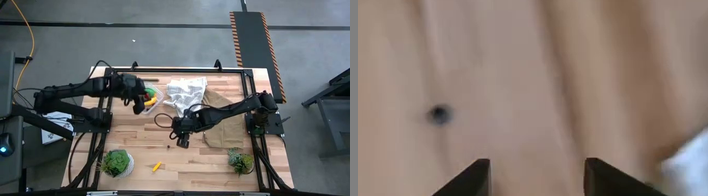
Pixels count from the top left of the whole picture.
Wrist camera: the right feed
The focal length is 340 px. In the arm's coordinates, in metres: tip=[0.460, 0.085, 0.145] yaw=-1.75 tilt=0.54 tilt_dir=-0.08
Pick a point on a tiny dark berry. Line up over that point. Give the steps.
Tiny dark berry: pixel (440, 114)
Where the gripper would land: (536, 173)
Error right in the picture ≈ -0.071 m
Error up in the picture ≈ 0.043 m
Picture right, in the arm's axes = (cos(yaw), sin(yaw)) = (cos(-1.75), sin(-1.75)) = (-0.178, -0.984)
Picture up, in the arm's axes = (-sin(yaw), cos(yaw)) = (0.984, -0.178)
Move = error right × picture right + error up × picture up = -0.071 × (-0.178, -0.984) + 0.043 × (0.984, -0.178) = (0.055, 0.062) m
Target = tip + move = (0.460, 0.085) + (0.055, 0.062) = (0.515, 0.147) m
Distance to move = √(0.055² + 0.062²) = 0.083 m
Lined up already (within 0.02 m)? 0.083 ≥ 0.02, so no
